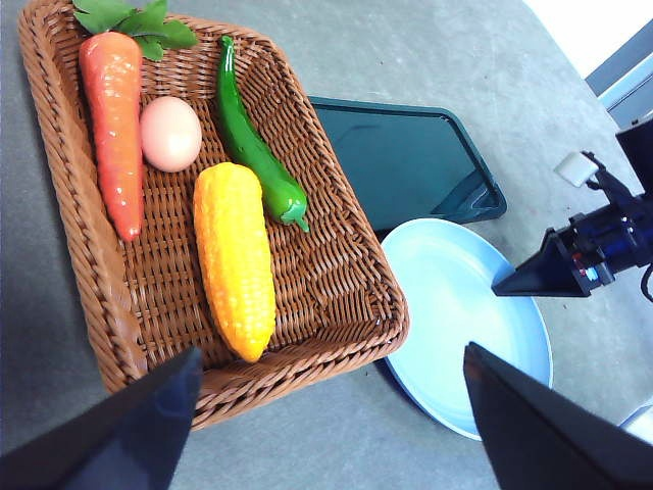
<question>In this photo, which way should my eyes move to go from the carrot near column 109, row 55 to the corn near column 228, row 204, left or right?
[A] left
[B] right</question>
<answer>B</answer>
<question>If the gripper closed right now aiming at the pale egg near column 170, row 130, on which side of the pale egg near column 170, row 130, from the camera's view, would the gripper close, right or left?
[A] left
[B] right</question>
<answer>B</answer>
